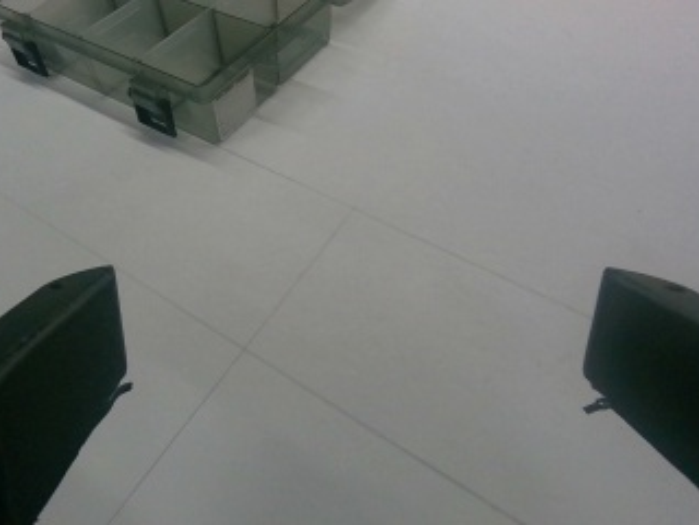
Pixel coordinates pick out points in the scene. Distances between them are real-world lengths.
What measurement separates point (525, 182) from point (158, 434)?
0.716 feet

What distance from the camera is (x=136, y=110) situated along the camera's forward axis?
0.865 ft

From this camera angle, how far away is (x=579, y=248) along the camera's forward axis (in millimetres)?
241

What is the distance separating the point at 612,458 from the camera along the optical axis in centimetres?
18.7

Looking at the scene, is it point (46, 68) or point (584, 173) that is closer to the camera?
point (584, 173)

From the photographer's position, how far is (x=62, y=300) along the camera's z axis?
7.1cm

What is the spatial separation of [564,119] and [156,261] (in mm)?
247

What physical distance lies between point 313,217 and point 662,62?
25.9 cm

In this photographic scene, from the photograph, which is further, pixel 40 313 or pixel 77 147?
pixel 77 147

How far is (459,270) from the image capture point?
23.2 centimetres

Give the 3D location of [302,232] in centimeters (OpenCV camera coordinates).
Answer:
(-2.4, -1.5, 24.0)

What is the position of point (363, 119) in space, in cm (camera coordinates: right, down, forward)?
(0.8, -8.6, 28.8)

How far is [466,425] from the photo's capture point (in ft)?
0.63

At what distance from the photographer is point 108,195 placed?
24.8 centimetres

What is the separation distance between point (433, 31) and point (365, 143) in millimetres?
126

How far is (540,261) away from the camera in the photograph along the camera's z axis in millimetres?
236

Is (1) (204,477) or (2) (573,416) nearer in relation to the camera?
(1) (204,477)

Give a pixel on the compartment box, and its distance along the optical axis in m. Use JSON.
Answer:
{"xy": [173, 55], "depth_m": 0.266}
